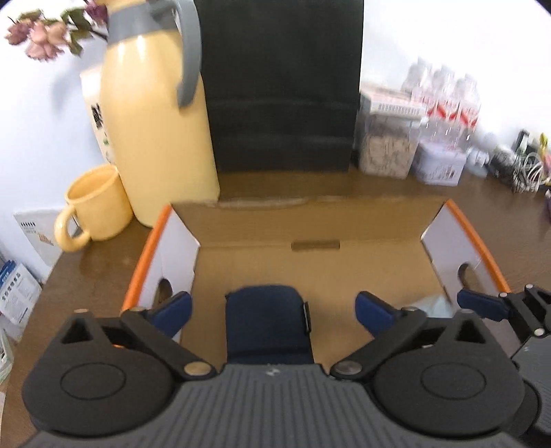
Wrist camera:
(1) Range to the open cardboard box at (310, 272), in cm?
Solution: Approximately 27.8 cm.
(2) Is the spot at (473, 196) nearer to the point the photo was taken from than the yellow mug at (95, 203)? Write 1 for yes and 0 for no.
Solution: 0
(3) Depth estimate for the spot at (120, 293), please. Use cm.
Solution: Approximately 25.6 cm.
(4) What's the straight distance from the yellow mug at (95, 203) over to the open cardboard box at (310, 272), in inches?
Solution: Approximately 11.5 in.
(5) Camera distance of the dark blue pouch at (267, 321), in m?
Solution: Approximately 0.205 m.
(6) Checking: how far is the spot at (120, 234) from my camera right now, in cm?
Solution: Approximately 32.9 cm.
